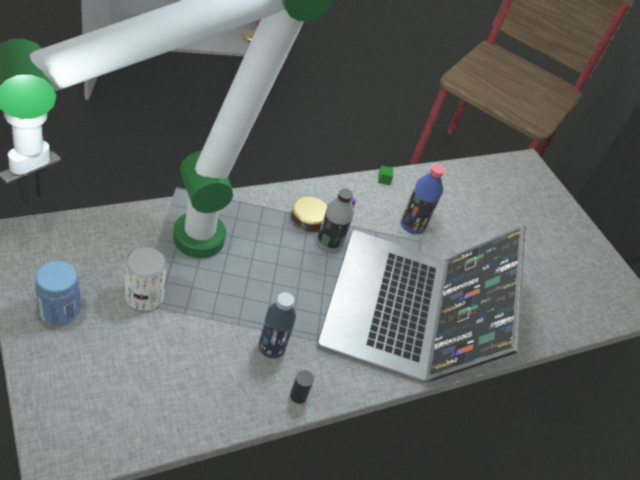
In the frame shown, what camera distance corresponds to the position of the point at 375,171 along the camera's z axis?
1.81m

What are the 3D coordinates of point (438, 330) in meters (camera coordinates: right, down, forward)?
(0.243, 0.186, 1.481)

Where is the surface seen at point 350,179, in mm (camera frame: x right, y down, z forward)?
(75, -148, 1771)

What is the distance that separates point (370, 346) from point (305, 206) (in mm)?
369

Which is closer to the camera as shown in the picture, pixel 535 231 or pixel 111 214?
pixel 111 214

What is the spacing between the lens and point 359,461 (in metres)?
2.04

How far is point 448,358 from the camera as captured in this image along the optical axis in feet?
4.59

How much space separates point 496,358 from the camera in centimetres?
130.8

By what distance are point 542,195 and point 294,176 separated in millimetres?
1119

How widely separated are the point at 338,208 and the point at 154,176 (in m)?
1.28

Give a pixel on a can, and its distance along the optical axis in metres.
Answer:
[145,278], 1.314 metres

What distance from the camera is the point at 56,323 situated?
4.342 feet

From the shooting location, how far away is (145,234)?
152.0cm

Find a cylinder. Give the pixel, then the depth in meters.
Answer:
(301, 386), 1.286 meters

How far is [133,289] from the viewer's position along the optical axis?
134.4 cm

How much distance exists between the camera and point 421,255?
1630 millimetres

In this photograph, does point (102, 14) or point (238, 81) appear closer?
point (238, 81)

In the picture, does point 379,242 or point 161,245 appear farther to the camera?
point 379,242

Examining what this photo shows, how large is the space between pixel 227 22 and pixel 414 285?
2.342 ft
